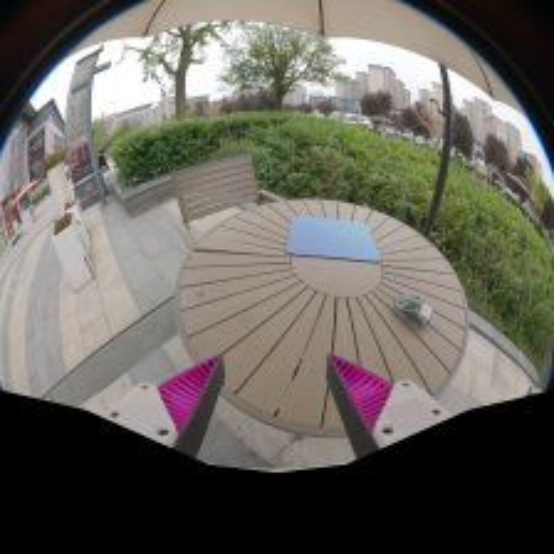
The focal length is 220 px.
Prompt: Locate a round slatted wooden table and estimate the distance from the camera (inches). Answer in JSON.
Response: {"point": [260, 310], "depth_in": 17.1}

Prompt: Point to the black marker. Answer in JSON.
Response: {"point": null}

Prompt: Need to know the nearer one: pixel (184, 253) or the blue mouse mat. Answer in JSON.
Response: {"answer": "blue mouse mat"}

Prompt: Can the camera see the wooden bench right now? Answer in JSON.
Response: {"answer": true}

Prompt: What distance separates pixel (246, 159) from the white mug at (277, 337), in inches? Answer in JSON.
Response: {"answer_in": null}

